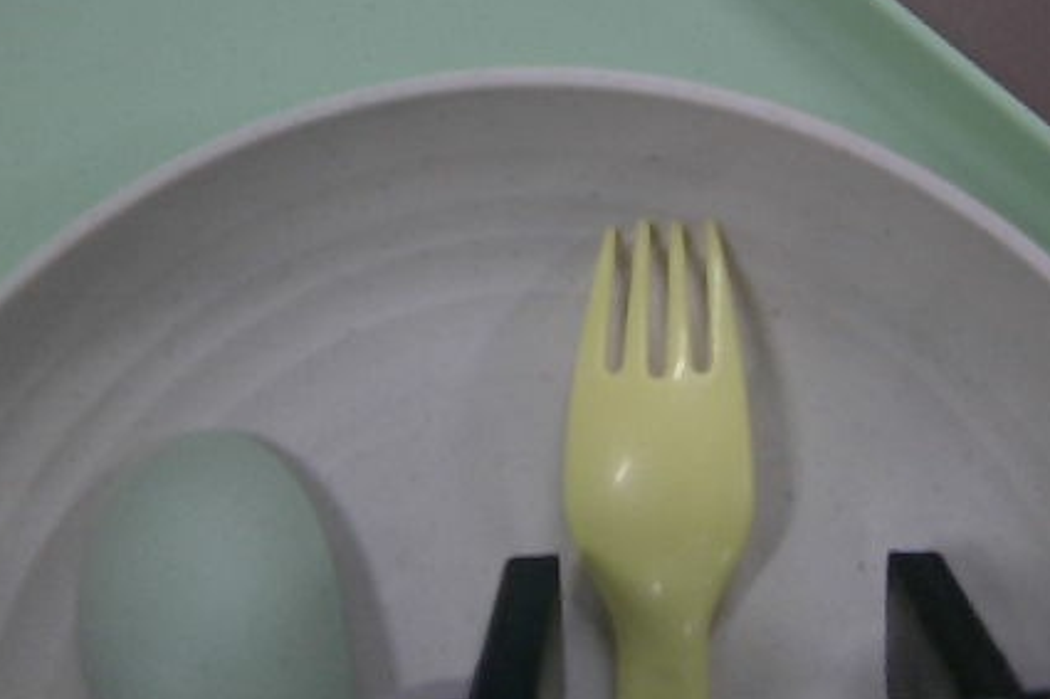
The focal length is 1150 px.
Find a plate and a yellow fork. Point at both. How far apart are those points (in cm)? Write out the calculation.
Plate: at (349, 285), depth ≈ 17.0 cm
Yellow fork: at (658, 433), depth ≈ 15.7 cm
Gap in the image plane ≈ 4.9 cm
Depth gap = 17.0 − 15.7 = 1.3 cm
Distance = √(gap in the image plane² + depth gap²) = √(4.9² + 1.3²) = 5.1 cm
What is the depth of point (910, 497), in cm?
16.4
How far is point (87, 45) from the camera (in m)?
0.192
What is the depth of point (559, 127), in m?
0.164
